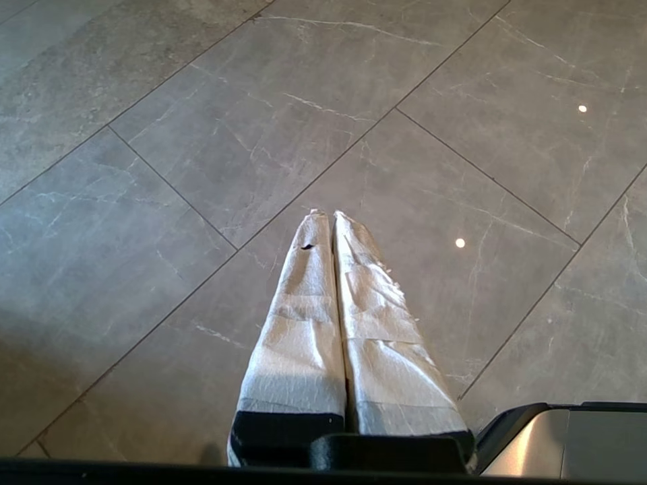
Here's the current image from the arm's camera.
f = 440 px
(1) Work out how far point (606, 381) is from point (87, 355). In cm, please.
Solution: 78.8
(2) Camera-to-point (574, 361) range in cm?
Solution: 69.2
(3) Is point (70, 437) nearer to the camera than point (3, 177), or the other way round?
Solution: point (70, 437)
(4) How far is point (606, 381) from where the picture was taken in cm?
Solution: 68.4
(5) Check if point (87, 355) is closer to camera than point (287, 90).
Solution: yes
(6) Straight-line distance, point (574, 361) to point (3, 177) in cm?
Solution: 101.1
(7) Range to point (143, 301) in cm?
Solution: 68.1
